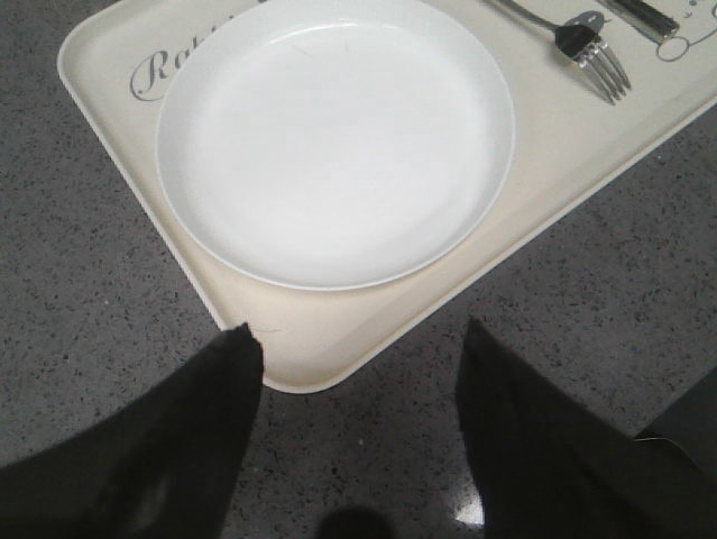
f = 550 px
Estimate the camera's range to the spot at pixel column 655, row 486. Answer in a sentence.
Relative to the camera, the spot at pixel column 655, row 486 sits at a depth of 67 mm.
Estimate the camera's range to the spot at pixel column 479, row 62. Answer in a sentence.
Relative to the camera, the spot at pixel column 479, row 62 sits at a depth of 301 mm.
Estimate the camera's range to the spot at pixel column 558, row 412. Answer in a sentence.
Relative to the camera, the spot at pixel column 558, row 412 sits at a depth of 84 mm.
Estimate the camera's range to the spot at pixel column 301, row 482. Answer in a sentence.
Relative to the camera, the spot at pixel column 301, row 482 sits at a depth of 240 mm.
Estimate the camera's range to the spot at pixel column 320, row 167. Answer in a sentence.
Relative to the camera, the spot at pixel column 320, row 167 sits at a depth of 294 mm.
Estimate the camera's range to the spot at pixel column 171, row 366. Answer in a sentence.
Relative to the camera, the spot at pixel column 171, row 366 sits at a depth of 262 mm.
